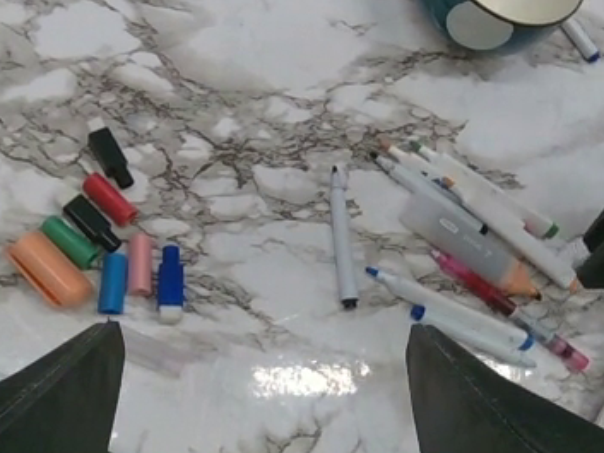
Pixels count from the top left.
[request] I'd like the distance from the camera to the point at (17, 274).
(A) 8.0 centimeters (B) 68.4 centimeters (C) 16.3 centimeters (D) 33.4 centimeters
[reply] D
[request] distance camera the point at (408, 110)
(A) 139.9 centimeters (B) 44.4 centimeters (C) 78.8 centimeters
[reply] B
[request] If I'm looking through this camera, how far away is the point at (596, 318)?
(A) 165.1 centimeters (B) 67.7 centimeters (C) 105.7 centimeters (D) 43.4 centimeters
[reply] D
